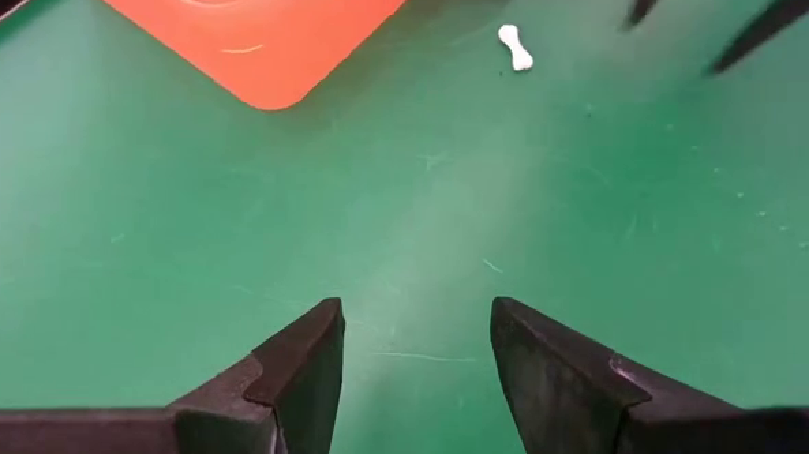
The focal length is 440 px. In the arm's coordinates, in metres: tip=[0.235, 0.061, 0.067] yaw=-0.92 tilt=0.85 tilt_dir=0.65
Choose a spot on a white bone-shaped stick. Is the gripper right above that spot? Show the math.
White bone-shaped stick: pixel (523, 60)
Where the gripper would land: (403, 375)
Error right in the image ~ 0.060 m
Error up in the image ~ 0.145 m
Image right, in the arm's axes = (cos(yaw), sin(yaw)) = (cos(-0.92), sin(-0.92)) = (0.606, -0.796)
Image up, in the arm's axes = (-sin(yaw), cos(yaw)) = (0.796, 0.606)
Move = error right * image right + error up * image up = 0.060 * (0.606, -0.796) + 0.145 * (0.796, 0.606) = (0.152, 0.040) m
New position = tip + move = (0.235, 0.061) + (0.152, 0.040) = (0.387, 0.101) m
Length of the move = sqrt(0.152**2 + 0.040**2) = 0.157 m
Lined up (within 0.02 m)? 0.157 >= 0.02, so no
